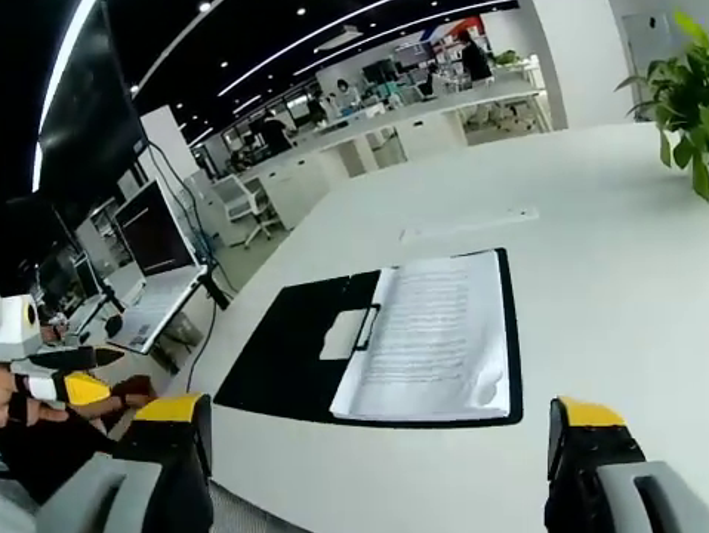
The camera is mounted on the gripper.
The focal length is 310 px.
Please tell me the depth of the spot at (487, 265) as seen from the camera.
About 47.1 cm.
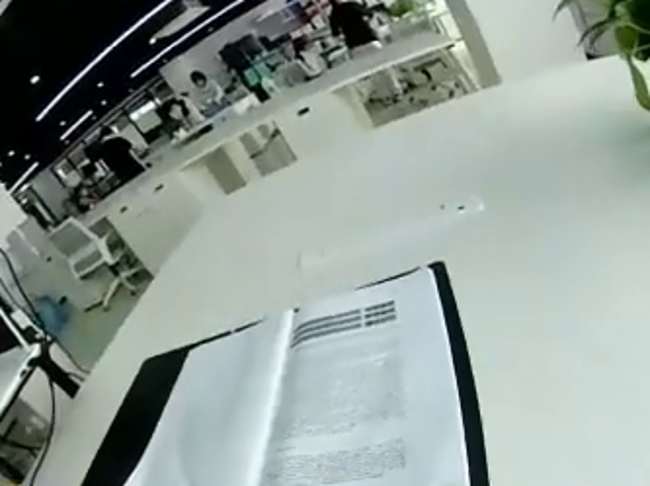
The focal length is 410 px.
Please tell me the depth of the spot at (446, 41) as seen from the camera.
About 215.4 cm.
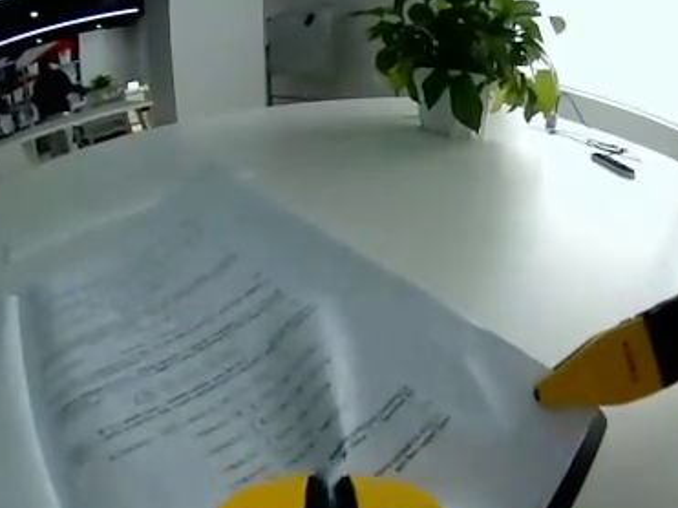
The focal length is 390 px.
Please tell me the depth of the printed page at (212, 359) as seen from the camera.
About 16.2 cm.
